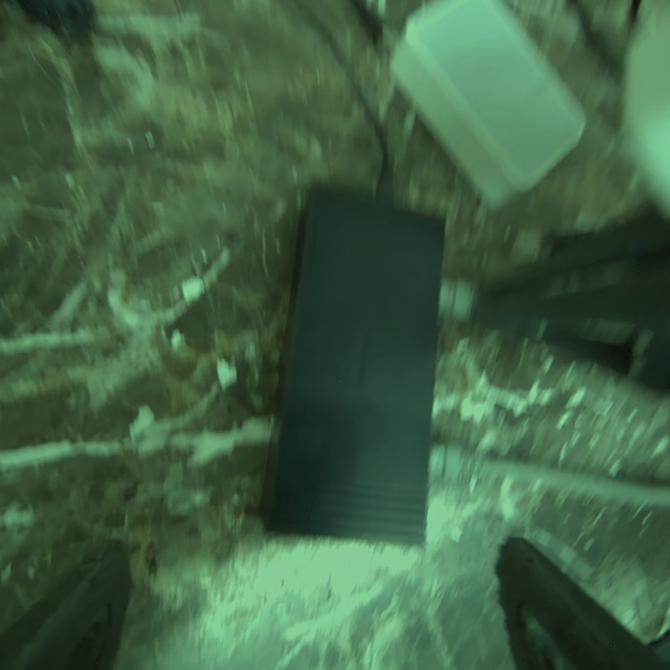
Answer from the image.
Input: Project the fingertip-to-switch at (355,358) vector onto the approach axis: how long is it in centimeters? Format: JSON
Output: {"answer_cm": 8.2}
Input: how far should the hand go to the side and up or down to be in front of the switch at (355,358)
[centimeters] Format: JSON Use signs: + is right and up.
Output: {"right_cm": 2.1, "up_cm": 0.9}
